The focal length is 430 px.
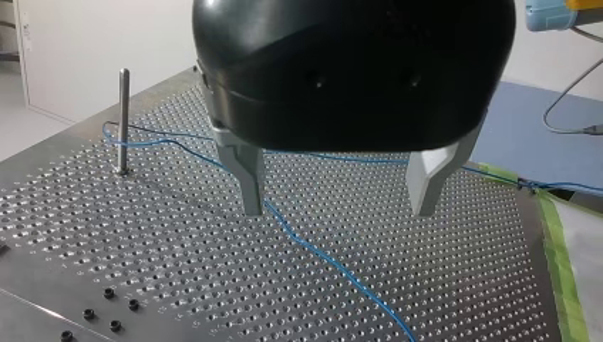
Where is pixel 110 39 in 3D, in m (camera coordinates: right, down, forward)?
(-0.727, -0.538, 1.607)

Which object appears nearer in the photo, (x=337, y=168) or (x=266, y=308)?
(x=266, y=308)

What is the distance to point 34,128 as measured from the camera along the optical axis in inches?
69.34

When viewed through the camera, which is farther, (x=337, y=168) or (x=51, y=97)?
(x=51, y=97)

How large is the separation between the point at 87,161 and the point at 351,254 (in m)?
0.405

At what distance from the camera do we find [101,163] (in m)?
0.636

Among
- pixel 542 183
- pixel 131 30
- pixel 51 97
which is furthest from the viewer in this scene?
pixel 51 97

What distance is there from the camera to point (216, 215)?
606 millimetres

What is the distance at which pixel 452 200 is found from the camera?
812mm

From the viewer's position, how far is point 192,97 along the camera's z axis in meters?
0.887

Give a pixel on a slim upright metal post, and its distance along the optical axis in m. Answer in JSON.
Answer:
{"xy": [124, 121], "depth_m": 0.586}

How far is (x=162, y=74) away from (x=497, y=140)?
1184 millimetres

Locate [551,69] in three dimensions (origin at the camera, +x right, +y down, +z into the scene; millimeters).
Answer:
(796, -375, 1412)

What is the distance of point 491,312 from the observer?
0.587 metres

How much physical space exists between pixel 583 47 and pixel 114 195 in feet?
4.710

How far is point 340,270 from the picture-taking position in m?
0.570

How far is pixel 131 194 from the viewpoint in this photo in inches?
23.50

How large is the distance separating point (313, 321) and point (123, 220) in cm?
27.3
